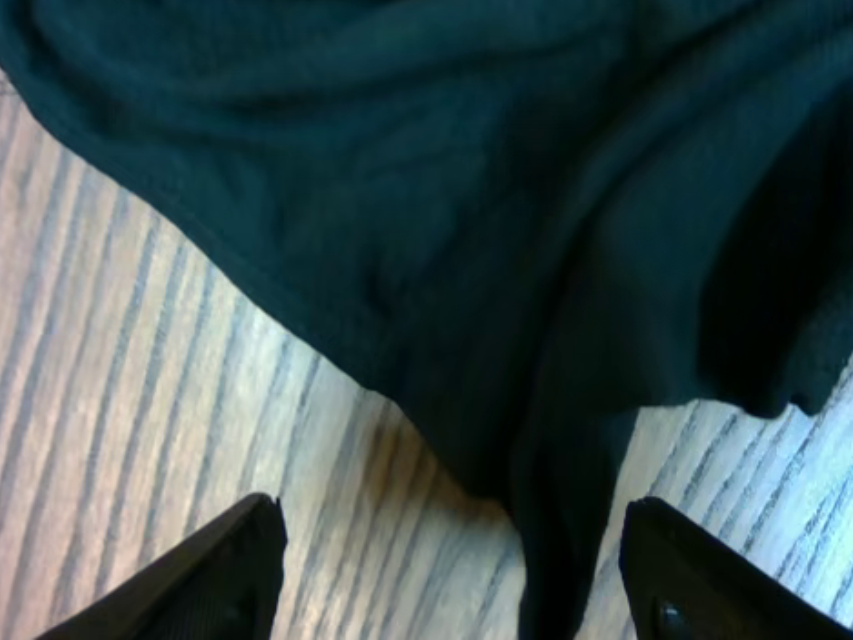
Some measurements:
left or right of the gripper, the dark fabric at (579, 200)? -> right
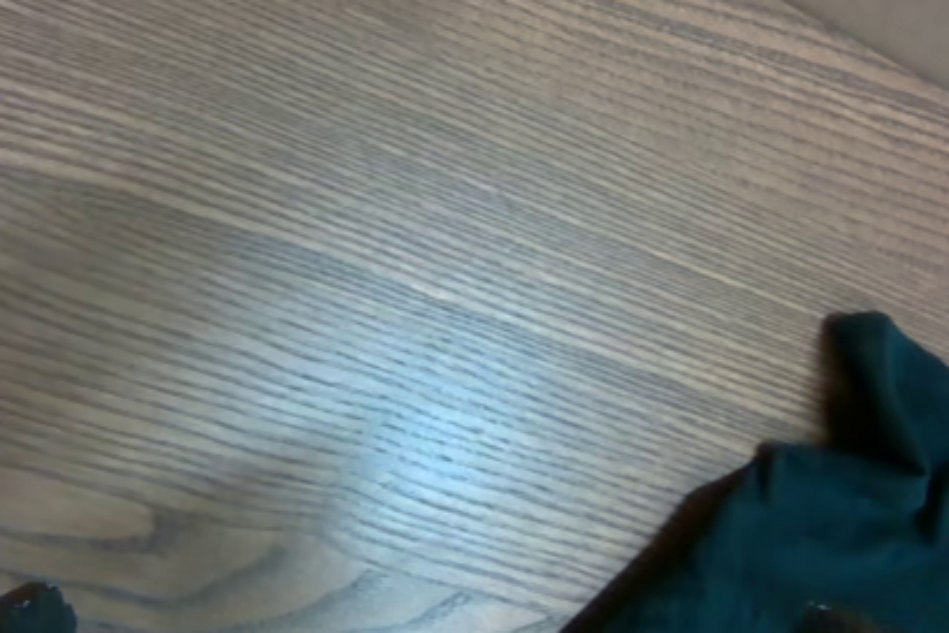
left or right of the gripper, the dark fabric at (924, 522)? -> right
